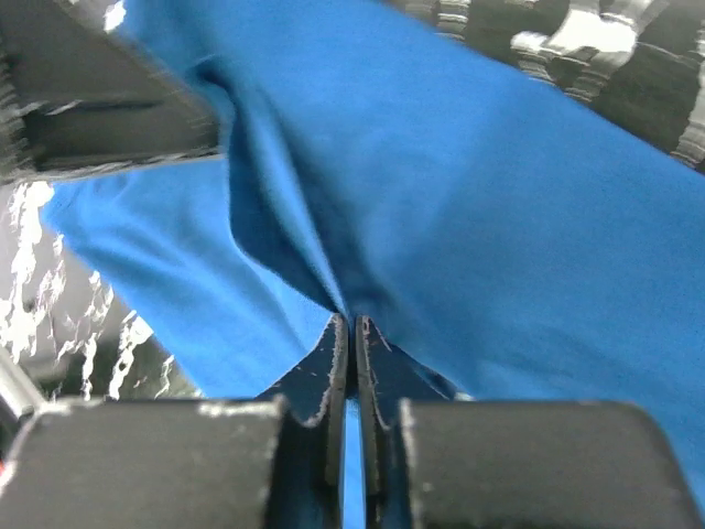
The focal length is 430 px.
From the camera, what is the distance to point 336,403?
0.08 m

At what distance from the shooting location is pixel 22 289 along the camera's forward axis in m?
0.34

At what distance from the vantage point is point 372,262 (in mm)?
162

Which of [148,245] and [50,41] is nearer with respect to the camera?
[50,41]

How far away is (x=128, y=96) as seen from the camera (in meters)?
0.16

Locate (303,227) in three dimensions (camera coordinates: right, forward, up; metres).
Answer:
(-0.022, 0.176, 0.017)

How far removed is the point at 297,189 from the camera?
6.97 inches

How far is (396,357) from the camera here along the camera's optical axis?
4.11 inches

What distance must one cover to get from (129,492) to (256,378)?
0.654ft

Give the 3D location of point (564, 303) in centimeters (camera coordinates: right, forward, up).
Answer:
(6.9, 14.2, -1.1)

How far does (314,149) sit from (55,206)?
210 mm

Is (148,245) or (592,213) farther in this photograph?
(148,245)

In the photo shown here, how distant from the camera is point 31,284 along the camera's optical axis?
1.105 ft

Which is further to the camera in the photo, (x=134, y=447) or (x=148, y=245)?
(x=148, y=245)

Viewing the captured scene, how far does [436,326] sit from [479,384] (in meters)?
0.03

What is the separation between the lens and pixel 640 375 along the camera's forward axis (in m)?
0.14

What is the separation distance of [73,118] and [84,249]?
5.84 inches

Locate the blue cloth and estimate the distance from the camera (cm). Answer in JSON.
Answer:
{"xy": [463, 198], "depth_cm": 14.6}
